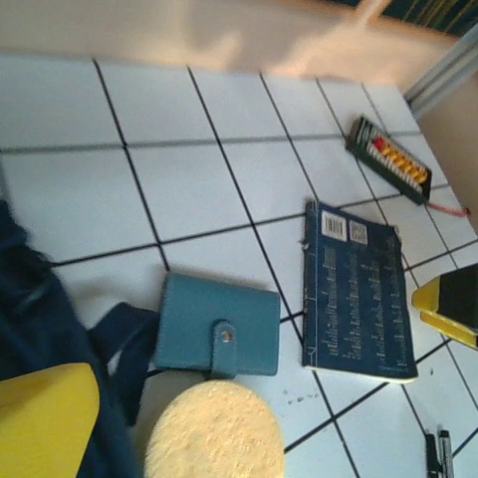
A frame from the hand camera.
- how far r the fingers from the navy fabric at column 24, row 328
- 19.2 centimeters.
- How much farther forward along the gripper's pointing direction is the blue book at column 357, row 313 than the fingertips?
- 26.7 centimeters.
- teleop check: sideways distance from claw to the blue book at column 357, row 313?
- Right 7.2 centimeters.
